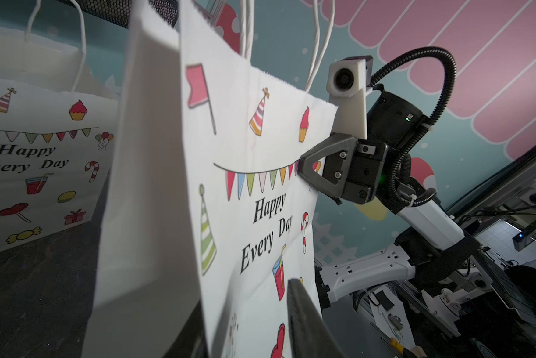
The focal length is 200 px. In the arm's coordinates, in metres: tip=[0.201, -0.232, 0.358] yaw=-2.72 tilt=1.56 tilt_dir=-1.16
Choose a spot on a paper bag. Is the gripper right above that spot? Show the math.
Paper bag: at (253, 122)
Going straight down, the gripper lands: below the picture
Gap right in the picture ≈ -0.031 m
Gap up in the picture ≈ 0.049 m
Picture right, in the arm's axes = (cos(yaw), sin(yaw)) = (cos(-2.72), sin(-2.72)) = (-0.912, -0.409)
Picture up, in the arm's axes = (-sin(yaw), cos(yaw)) = (0.409, -0.912)
Move = gap right × picture right + gap up × picture up = -0.031 × (-0.912, -0.409) + 0.049 × (0.409, -0.912) = (0.048, -0.032) m
New position = tip + move = (0.201, -0.232) + (0.048, -0.032) = (0.249, -0.264) m
Length of the move = √(0.048² + (-0.032)²) = 0.058 m
Lined up (within 0.02 m)? 0.058 ≥ 0.02, so no
